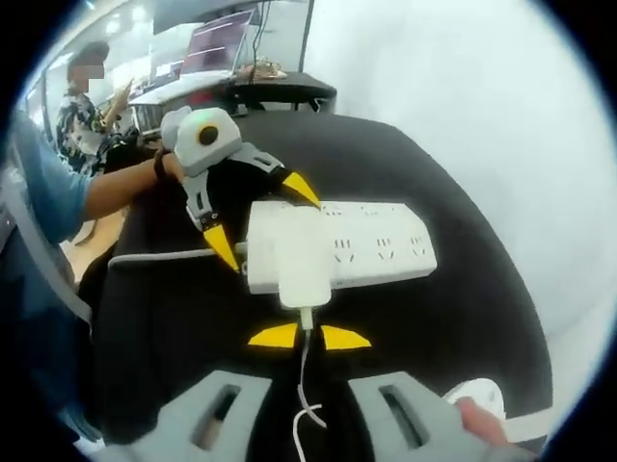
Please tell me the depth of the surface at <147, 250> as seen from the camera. 0.180 m
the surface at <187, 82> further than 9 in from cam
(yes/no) Yes
